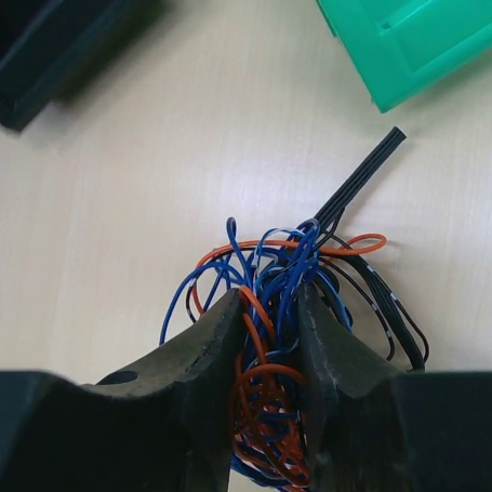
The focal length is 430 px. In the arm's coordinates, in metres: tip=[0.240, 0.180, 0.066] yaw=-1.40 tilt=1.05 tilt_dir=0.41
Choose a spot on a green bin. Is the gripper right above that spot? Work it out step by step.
Green bin: at (408, 31)
Going straight down, the gripper lands at: (271, 298)
Error right in the image ≈ 0.049 m
Error up in the image ≈ 0.091 m
Image right, in the arm's axes = (cos(yaw), sin(yaw)) = (cos(-1.40), sin(-1.40)) = (0.170, -0.985)
Image up, in the arm's axes = (-sin(yaw), cos(yaw)) = (0.985, 0.170)
Move = error right × image right + error up × image up = 0.049 × (0.170, -0.985) + 0.091 × (0.985, 0.170) = (0.098, -0.033) m
Target = tip + move = (0.240, 0.180) + (0.098, -0.033) = (0.338, 0.147) m
Length of the move = √(0.098² + (-0.033)²) = 0.103 m
Lined up (within 0.02 m)? 0.103 ≥ 0.02, so no
